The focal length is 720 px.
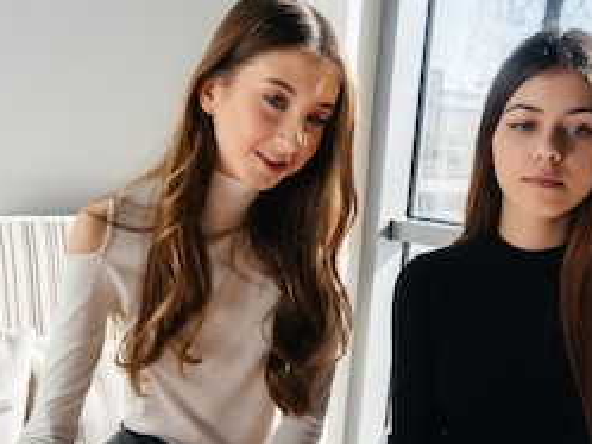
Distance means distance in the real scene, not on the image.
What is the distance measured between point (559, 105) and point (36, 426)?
916mm

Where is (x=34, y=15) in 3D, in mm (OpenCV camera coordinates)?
(-595, -462, 1704)

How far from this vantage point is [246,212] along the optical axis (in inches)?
47.9

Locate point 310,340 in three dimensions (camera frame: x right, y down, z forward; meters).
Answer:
(0.02, 0.20, 1.17)

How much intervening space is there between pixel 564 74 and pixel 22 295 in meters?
1.14

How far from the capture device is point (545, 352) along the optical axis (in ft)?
3.75

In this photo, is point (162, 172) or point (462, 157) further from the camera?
point (462, 157)

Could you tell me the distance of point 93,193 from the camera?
6.04 ft

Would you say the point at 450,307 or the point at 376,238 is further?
the point at 376,238

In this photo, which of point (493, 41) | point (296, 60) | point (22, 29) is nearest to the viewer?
point (296, 60)

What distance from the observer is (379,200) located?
2137mm

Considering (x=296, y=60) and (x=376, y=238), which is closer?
(x=296, y=60)

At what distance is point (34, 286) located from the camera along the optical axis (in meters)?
1.55

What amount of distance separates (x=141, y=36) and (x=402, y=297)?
106 centimetres

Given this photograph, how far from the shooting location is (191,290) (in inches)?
44.5

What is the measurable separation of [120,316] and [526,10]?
1429mm

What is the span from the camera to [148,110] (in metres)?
1.93

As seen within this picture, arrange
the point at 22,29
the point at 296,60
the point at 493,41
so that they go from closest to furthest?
the point at 296,60
the point at 22,29
the point at 493,41

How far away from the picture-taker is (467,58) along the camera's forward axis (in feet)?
6.98

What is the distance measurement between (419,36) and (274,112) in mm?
1214

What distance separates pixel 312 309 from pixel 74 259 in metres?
0.39

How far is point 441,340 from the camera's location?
4.04 ft

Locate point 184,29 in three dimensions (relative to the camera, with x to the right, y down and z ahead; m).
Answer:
(-0.30, -0.51, 2.00)
